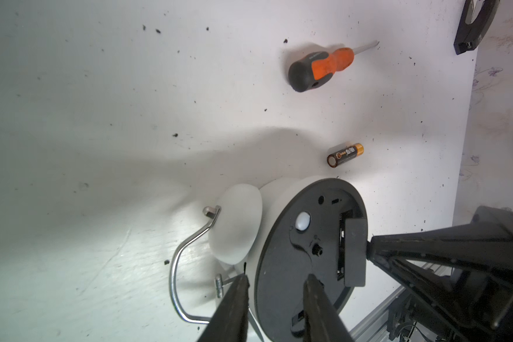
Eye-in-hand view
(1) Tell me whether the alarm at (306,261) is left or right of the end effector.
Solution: Pretty sure it's right.
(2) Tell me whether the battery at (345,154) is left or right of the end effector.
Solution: Pretty sure it's right.
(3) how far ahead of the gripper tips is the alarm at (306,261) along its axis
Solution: Still 3.1 centimeters.
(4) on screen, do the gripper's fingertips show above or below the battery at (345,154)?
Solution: The gripper's fingertips appear below the battery at (345,154) in the picture.
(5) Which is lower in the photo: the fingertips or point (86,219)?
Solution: The fingertips are lower in the photo.
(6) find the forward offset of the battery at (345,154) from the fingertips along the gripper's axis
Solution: Close to 13.6 centimeters.
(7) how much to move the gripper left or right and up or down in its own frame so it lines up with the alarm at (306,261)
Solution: It's 2.0 centimeters right and 2.2 centimeters down.
